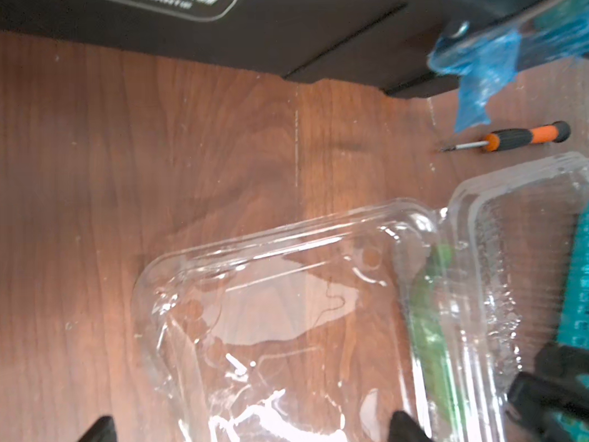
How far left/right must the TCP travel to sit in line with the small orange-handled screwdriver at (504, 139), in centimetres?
Right 16.7 cm.
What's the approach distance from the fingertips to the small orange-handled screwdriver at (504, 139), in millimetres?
183 mm.
